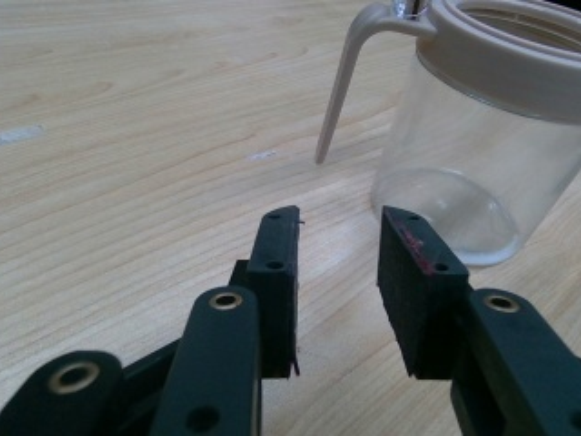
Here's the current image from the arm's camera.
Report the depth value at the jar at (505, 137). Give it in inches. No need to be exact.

5 in.

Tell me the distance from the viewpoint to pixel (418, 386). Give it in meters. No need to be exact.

0.13 m.

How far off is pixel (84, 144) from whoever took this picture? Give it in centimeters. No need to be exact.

21 cm.

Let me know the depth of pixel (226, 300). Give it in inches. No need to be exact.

3 in.

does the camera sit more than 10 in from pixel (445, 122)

No.

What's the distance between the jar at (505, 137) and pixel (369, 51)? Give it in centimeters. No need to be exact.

26 cm.

